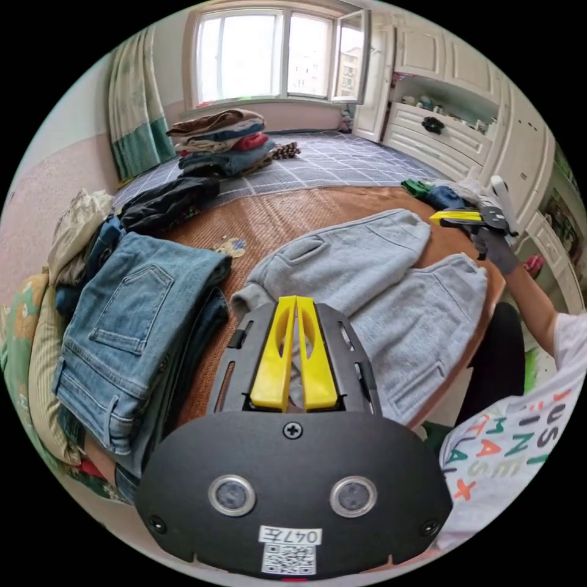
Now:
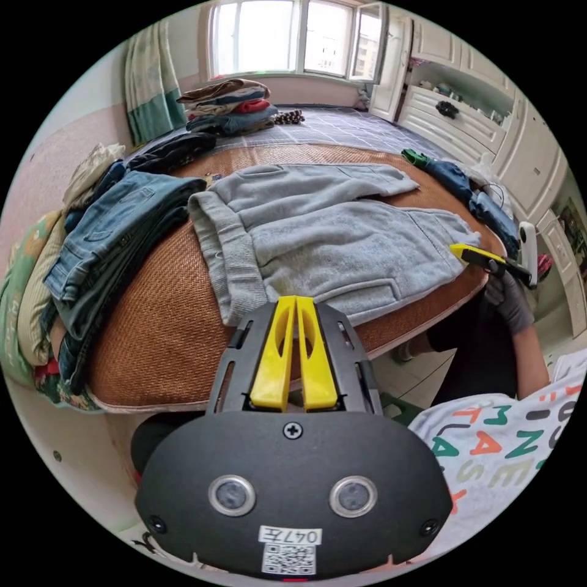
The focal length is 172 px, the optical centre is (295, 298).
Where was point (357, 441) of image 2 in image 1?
on the gripper
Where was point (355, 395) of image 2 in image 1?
on the gripper
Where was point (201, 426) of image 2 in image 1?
on the gripper
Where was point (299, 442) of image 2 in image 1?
on the gripper
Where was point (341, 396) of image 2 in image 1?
on the gripper
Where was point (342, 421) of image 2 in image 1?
on the gripper
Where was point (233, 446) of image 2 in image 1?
on the gripper
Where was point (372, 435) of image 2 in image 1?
on the gripper
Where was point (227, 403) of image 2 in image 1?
on the gripper
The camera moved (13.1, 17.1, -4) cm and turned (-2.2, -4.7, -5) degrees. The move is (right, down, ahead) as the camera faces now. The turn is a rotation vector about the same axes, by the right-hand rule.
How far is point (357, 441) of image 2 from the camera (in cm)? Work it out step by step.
In image 1: it moves with the camera, so can't triangulate
Depth by eye ≈ 4.1 cm
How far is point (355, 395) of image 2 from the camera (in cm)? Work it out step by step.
In image 1: it moves with the camera, so can't triangulate
Depth by eye ≈ 6.2 cm
